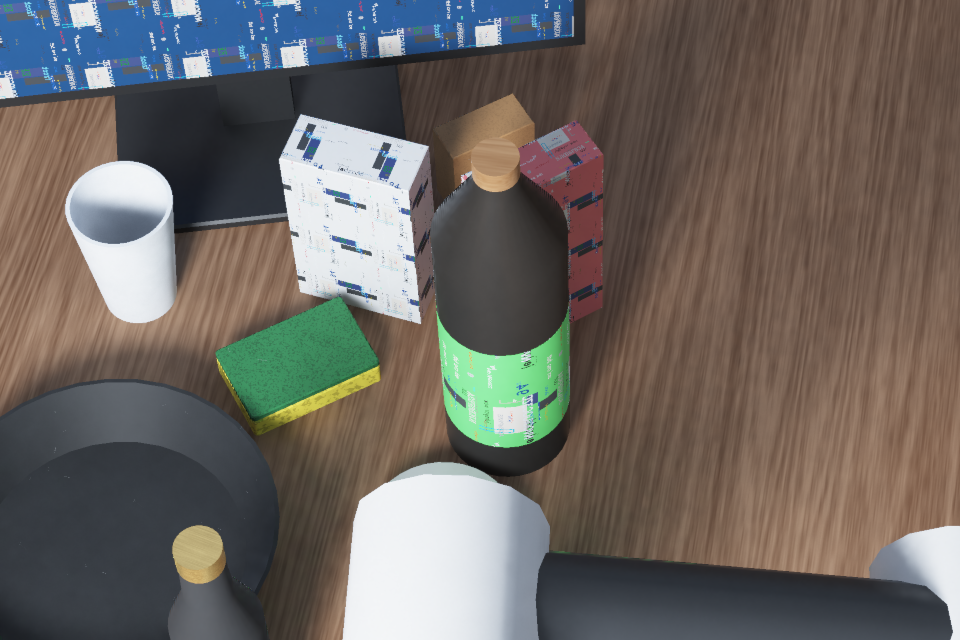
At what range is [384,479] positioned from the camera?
185.8 cm

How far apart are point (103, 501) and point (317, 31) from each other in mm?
376

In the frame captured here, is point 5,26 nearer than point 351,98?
Yes

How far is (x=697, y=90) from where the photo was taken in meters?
2.042

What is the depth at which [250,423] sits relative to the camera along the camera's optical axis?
1.875 metres

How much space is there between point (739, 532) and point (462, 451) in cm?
20.1

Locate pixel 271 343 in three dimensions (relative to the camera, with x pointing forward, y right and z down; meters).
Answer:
(1.893, -0.149, 0.017)

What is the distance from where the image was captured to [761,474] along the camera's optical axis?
1850mm

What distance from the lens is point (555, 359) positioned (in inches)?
69.32

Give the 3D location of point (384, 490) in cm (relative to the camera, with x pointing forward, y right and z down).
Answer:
(127.5, -4.6, 8.2)

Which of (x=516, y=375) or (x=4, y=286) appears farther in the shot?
(x=4, y=286)

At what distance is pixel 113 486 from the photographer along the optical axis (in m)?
1.857

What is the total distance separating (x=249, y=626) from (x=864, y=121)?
2.222ft

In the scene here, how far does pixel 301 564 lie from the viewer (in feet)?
5.978

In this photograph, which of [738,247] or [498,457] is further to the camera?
[738,247]

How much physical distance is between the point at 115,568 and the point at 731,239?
1.687ft

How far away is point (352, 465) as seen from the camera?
1.865m
